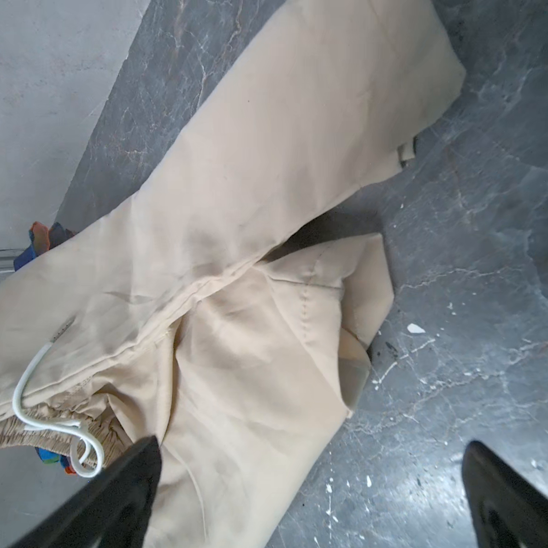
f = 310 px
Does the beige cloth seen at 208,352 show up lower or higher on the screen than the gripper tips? Higher
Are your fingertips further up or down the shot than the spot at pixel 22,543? Up
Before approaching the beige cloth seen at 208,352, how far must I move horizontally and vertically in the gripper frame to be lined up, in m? Left 0.082 m; down 0.077 m
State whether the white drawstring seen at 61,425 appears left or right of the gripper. Left
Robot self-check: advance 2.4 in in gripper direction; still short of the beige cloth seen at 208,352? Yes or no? Yes
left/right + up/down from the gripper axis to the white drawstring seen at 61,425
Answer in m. Left 0.217 m; down 0.143 m
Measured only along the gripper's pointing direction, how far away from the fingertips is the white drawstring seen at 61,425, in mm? Approx. 128 mm
